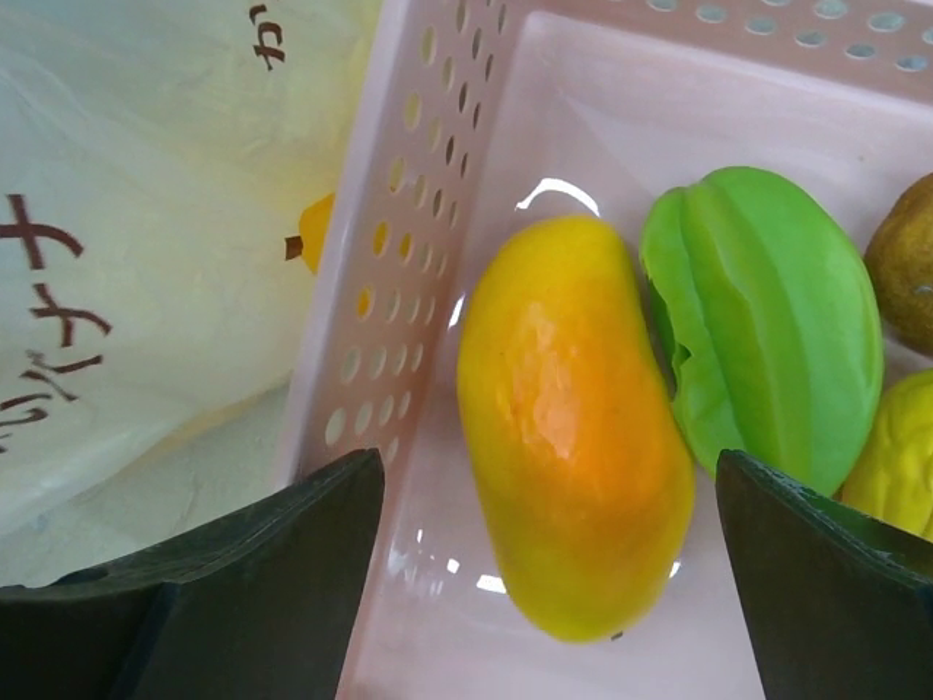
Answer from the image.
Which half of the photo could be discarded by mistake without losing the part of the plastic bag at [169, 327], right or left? right
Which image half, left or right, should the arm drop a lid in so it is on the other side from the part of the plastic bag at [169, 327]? right
